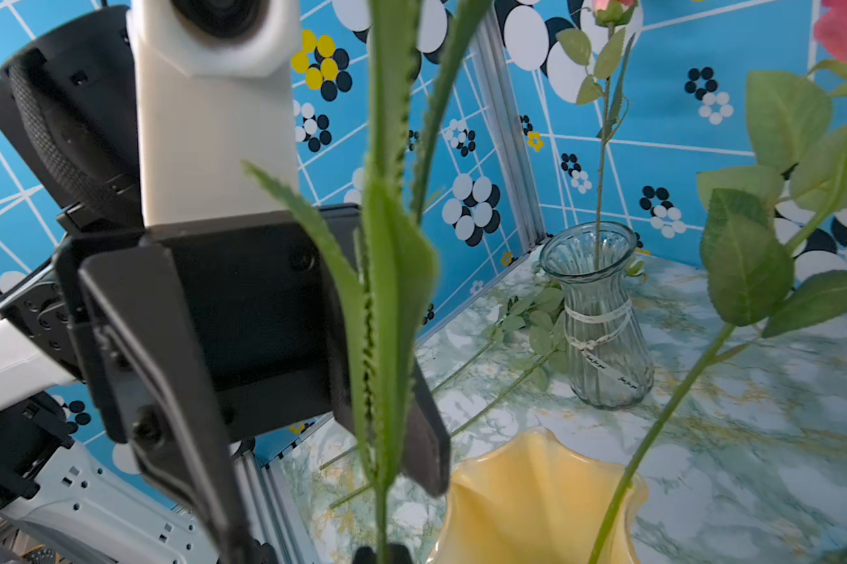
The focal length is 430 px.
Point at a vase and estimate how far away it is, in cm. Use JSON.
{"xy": [608, 352], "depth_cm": 50.7}
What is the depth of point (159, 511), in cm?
45.7
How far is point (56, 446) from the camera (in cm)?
39.7
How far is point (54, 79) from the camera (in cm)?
16.7
